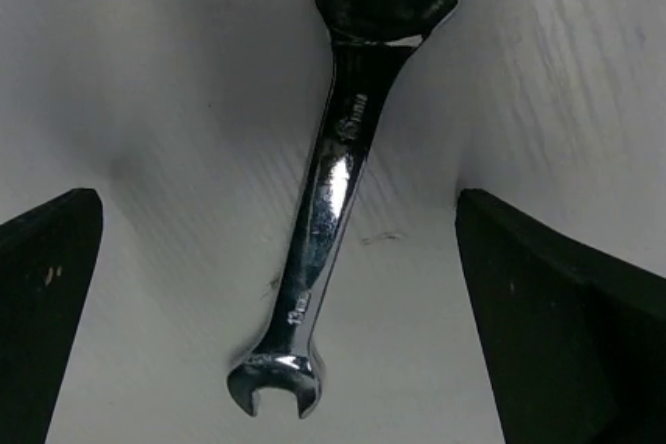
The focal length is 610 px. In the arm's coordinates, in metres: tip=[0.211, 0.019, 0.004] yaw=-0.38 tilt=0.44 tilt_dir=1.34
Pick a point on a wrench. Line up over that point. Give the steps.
Wrench: at (380, 17)
Where the gripper would land: (280, 182)
Gap right in the picture ≈ 0.023 m
Gap up in the picture ≈ 0.045 m
Picture right, in the arm's axes = (cos(yaw), sin(yaw)) = (cos(-0.38), sin(-0.38)) = (0.929, -0.371)
Picture up, in the arm's axes = (-sin(yaw), cos(yaw)) = (0.371, 0.929)
Move = gap right · picture right + gap up · picture up = 0.023 · (0.929, -0.371) + 0.045 · (0.371, 0.929) = (0.038, 0.033) m
New position = tip + move = (0.211, 0.019) + (0.038, 0.033) = (0.249, 0.052) m
Distance to move = √(0.038² + 0.033²) = 0.050 m
Lined up before the move (within 0.02 m)? 0.050 ≥ 0.02, so no
